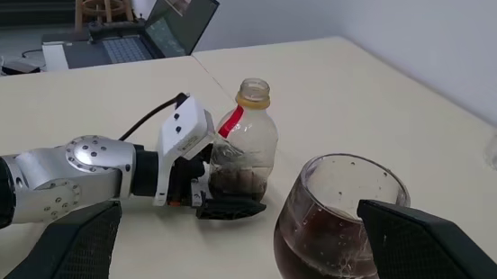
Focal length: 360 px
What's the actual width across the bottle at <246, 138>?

61 mm

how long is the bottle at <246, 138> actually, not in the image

123 mm

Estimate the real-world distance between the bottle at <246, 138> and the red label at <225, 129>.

23 mm

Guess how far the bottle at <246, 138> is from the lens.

349 mm

